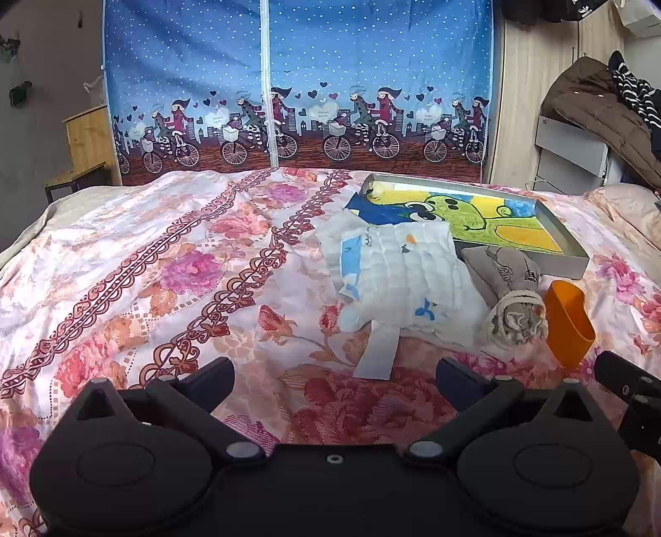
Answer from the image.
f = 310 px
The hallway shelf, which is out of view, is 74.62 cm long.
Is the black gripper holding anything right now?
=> No, its jaws are open and empty.
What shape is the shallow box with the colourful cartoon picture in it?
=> Rectangular
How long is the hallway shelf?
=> The hallway shelf is 74.62 cm long.
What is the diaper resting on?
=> The floral bedspread
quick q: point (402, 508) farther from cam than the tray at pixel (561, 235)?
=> no
